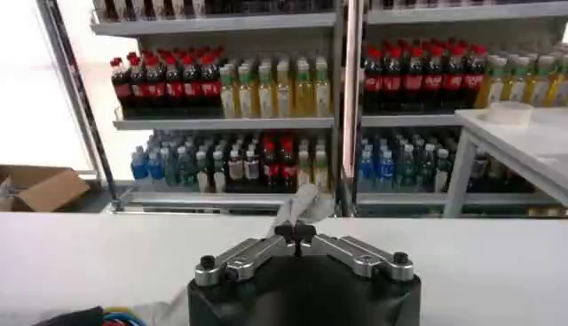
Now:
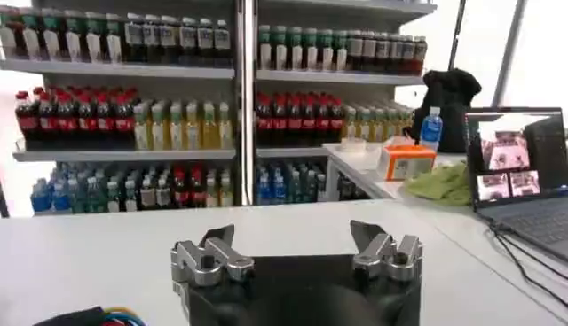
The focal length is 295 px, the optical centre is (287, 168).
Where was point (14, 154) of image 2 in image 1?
[114, 123]
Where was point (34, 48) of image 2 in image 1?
[121, 7]
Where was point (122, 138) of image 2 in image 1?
[210, 105]
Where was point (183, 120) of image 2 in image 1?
[273, 82]
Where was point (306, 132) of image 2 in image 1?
[428, 94]
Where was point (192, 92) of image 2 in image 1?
[285, 47]
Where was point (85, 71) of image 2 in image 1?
[170, 29]
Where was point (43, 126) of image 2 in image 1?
[135, 93]
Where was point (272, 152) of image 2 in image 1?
[380, 121]
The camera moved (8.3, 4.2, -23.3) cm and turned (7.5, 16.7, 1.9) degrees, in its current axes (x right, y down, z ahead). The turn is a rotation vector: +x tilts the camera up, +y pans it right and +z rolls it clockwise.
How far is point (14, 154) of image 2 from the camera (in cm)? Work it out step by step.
In image 1: (114, 123)
Lens distortion: small
Without the rotation = (114, 123) rotated by (-7.5, -16.7, -1.9) degrees = (-28, 164)
Parallax in x = -28 - 14 = -42 px
Pixels from centre = -28 - 287 = -315 px
Depth = (focal length * move right - pixels from centre * move ahead) / parallax = (295 * 8.3 - (-315) * (-23.3)) / (-42) = (2448.5 - 7339.5) / (-42) = -4891 / (-42) = 116.5 cm
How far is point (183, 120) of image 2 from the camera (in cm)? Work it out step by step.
In image 1: (273, 82)
Lens distortion: small
Without the rotation = (273, 82) rotated by (-7.5, -16.7, -1.9) degrees = (182, 121)
Parallax in x = 182 - 183 = -1 px, too small to triangulate
Depth: about 131.2 cm
